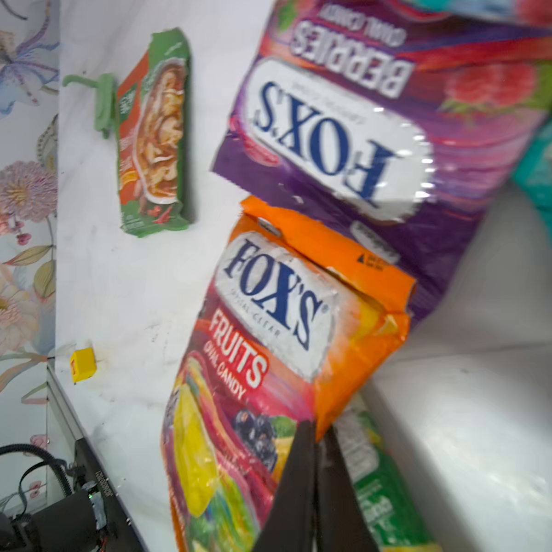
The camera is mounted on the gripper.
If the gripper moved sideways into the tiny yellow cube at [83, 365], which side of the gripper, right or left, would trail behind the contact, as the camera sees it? Right
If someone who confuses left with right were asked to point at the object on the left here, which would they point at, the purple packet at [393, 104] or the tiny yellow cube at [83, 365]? The purple packet
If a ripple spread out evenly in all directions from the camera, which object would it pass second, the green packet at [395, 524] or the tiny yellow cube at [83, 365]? The tiny yellow cube
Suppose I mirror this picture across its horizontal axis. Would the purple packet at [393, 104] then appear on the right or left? Right
